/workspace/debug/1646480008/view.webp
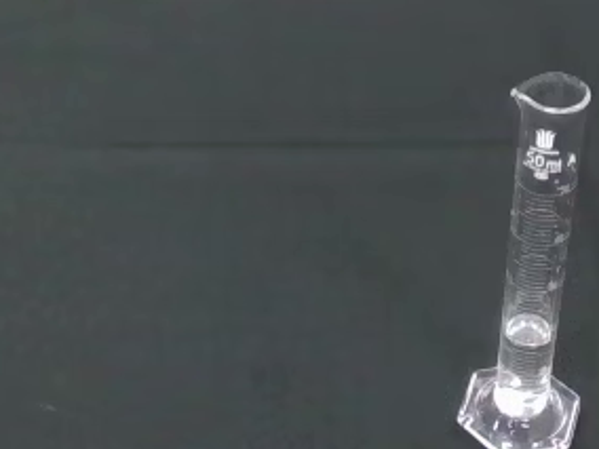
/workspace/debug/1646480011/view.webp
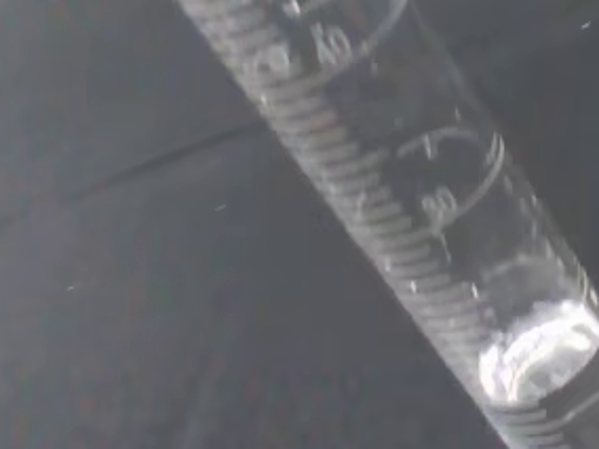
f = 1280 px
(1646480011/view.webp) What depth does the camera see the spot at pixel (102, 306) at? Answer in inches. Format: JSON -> {"answer_in": 17.3}
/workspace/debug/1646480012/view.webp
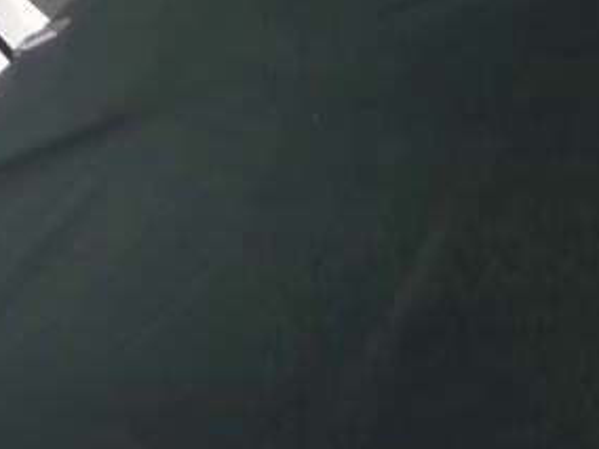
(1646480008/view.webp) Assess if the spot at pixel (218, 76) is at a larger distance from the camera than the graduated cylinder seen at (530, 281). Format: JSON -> {"answer": true}
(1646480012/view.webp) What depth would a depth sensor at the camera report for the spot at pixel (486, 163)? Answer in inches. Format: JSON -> {"answer_in": 13.9}
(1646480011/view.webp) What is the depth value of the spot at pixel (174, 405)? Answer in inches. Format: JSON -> {"answer_in": 14.6}
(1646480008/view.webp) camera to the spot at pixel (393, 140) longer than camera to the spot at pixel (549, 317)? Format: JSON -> {"answer": true}
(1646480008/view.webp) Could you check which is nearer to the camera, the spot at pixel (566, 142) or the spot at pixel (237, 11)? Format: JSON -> {"answer": "spot at pixel (566, 142)"}
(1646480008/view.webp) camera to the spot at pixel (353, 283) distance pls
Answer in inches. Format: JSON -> {"answer_in": 27.9}
